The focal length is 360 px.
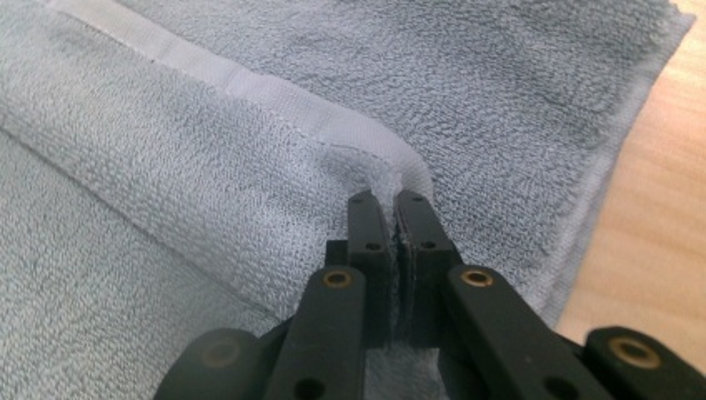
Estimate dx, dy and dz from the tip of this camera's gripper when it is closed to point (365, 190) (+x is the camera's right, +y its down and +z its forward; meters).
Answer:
(-0.005, -0.009, -0.007)

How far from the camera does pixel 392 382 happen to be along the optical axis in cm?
8.5

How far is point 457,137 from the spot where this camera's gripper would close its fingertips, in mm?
37

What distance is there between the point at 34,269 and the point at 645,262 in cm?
19.1

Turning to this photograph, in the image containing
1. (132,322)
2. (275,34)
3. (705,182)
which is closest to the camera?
(132,322)

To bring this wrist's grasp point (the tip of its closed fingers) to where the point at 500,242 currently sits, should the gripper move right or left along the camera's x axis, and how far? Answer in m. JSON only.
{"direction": "right", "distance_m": 0.031}

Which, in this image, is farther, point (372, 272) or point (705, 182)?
point (705, 182)

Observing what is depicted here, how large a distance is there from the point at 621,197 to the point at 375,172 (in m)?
0.074

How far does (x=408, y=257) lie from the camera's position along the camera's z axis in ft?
0.261

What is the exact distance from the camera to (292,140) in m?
0.122

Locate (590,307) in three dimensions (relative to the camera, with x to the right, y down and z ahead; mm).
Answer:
(61, 27, 91)

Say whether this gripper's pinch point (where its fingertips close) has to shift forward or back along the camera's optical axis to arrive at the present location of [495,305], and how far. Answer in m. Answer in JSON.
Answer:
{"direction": "back", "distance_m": 0.051}

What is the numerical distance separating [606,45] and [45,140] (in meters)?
0.213

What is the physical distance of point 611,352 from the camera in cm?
5.4

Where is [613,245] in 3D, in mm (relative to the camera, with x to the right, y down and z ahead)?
(77, 14, 105)

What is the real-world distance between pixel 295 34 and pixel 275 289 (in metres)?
0.116

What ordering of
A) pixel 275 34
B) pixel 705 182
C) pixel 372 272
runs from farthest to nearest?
pixel 275 34 → pixel 705 182 → pixel 372 272

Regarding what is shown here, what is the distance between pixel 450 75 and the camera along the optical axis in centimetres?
13.3

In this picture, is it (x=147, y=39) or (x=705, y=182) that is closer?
(x=705, y=182)

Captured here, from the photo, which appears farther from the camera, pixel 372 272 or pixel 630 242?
pixel 630 242

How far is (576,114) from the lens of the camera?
117mm

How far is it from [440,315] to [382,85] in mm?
89

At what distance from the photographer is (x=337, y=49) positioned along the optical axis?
0.150m

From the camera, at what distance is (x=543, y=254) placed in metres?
0.095

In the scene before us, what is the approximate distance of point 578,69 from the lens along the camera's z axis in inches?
5.01

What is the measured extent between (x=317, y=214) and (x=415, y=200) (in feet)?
0.094

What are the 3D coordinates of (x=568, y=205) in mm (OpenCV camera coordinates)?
(60, 2, 100)
